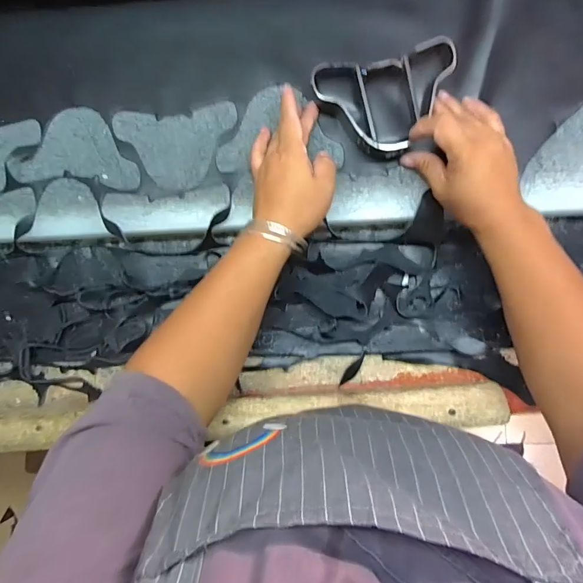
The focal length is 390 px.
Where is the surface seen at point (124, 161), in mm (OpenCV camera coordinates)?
(-186, -145, 434)

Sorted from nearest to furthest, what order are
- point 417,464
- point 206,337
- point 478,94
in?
point 417,464 → point 206,337 → point 478,94

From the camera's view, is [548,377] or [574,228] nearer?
[548,377]

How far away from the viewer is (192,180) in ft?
1.42

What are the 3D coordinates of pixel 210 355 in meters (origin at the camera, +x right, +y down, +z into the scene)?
(-0.070, 0.056, 0.338)

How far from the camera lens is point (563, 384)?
13.59 inches

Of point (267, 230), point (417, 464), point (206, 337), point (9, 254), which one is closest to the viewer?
point (417, 464)

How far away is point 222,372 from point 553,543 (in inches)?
9.92

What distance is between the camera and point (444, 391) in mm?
410

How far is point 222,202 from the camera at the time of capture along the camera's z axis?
427mm

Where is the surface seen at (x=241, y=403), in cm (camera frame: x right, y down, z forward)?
(-5.4, 12.1, 42.0)

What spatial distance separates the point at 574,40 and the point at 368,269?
0.32 m

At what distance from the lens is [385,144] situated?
1.287 feet

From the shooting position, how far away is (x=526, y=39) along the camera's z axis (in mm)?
402

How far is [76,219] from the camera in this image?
0.43 meters

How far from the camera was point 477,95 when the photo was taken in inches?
16.03

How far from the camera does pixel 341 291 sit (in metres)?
0.42

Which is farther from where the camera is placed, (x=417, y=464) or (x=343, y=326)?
(x=343, y=326)

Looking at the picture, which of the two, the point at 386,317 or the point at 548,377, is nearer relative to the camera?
the point at 548,377

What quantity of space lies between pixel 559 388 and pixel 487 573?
22.3cm

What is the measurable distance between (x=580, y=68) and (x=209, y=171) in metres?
0.40

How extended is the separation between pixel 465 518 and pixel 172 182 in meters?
0.40

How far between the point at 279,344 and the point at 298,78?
0.29m
